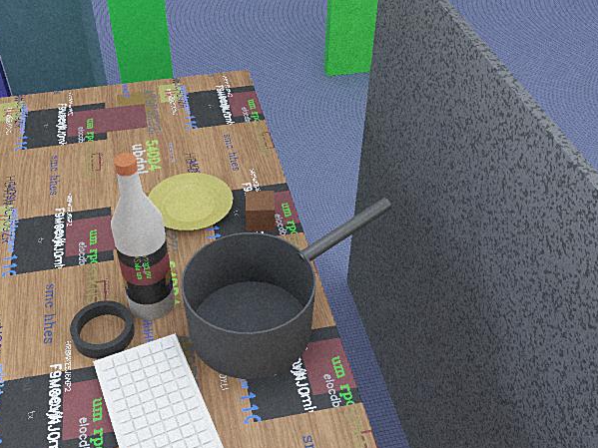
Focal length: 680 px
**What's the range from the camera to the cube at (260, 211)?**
roughly 122 cm

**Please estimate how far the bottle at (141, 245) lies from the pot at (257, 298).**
roughly 24 cm

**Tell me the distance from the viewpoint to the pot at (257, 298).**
roughly 113 cm

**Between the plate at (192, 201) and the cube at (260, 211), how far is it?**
roughly 16 cm

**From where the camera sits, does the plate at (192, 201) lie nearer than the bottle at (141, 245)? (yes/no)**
no

